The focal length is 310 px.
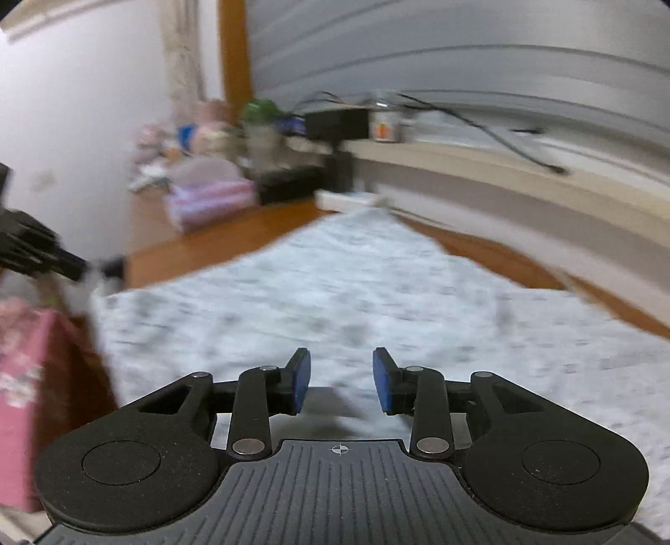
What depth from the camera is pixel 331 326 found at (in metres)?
0.253

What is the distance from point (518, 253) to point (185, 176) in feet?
1.772

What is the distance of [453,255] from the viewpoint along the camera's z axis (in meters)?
0.329

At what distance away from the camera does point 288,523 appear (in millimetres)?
38

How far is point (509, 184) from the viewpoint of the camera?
30.1 centimetres

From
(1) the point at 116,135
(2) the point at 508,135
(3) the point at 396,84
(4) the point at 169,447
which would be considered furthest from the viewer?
(1) the point at 116,135

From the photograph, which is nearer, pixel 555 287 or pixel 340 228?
pixel 555 287

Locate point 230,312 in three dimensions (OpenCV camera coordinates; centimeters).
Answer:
(-10.6, 2.7, 27.8)

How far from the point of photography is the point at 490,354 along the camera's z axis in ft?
0.684

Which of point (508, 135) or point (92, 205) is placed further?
point (92, 205)

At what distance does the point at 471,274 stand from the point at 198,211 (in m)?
0.443

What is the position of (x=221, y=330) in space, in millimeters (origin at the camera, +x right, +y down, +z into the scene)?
(-105, 41, 252)

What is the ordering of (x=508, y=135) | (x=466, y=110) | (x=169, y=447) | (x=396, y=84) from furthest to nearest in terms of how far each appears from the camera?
(x=396, y=84), (x=466, y=110), (x=508, y=135), (x=169, y=447)

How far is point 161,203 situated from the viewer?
73.7 cm

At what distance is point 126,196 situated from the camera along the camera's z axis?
1.398 metres

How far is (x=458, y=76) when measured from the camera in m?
0.395

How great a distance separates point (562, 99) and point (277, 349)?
44.7 cm

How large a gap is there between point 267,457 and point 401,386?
0.054 metres

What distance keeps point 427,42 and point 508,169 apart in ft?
1.007

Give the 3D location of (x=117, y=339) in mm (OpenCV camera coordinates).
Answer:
(-201, 50, 221)

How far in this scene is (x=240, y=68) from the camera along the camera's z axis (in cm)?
90.9

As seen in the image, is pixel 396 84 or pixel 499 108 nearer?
pixel 499 108

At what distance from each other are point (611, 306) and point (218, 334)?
0.390m
